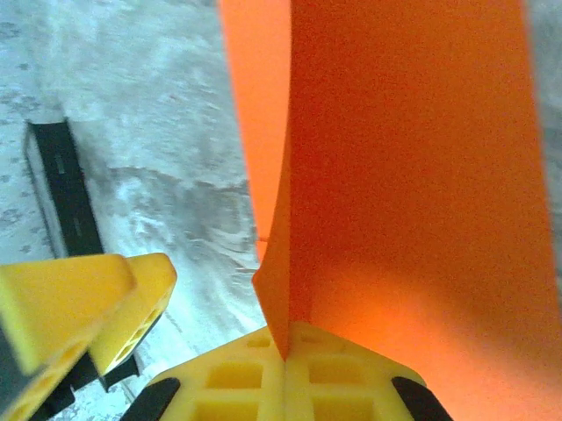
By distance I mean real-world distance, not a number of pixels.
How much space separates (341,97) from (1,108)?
626 mm

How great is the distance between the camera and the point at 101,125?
320 mm

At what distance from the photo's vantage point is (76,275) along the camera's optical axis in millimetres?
113

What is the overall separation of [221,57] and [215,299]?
138 millimetres

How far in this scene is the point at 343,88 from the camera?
102 mm

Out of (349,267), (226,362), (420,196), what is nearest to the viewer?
(226,362)

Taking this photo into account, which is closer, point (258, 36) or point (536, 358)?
point (536, 358)

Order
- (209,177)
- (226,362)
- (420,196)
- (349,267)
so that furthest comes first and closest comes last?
(209,177) → (349,267) → (420,196) → (226,362)

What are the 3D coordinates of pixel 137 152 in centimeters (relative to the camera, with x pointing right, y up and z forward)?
(-10.9, 4.4, 25.8)

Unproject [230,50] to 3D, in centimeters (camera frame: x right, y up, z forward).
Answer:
(-2.1, 6.7, 14.1)

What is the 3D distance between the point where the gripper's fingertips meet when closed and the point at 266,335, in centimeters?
1.3

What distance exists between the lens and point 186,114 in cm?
18.4

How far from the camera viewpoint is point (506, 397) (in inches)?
3.41

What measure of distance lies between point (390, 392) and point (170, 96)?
0.185 meters

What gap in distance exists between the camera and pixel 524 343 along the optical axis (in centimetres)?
8.1

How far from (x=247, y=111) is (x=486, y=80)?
0.091 m

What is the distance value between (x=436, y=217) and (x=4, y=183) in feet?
2.104

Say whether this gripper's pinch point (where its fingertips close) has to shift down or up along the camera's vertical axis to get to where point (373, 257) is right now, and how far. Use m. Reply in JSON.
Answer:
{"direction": "up", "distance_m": 0.021}

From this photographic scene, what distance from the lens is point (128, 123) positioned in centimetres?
25.8

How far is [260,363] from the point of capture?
0.070 meters

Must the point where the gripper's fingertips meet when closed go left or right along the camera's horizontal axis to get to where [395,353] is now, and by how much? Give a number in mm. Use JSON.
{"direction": "right", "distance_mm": 35}

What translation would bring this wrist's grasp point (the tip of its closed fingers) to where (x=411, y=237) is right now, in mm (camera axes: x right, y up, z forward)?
(35, 28, 3)

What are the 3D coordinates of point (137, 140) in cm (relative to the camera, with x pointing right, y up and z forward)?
(-10.7, 5.2, 25.2)

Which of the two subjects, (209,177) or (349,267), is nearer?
(349,267)

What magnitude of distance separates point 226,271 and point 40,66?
1.632 feet

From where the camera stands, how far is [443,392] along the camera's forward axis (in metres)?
0.100

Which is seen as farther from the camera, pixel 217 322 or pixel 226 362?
pixel 217 322
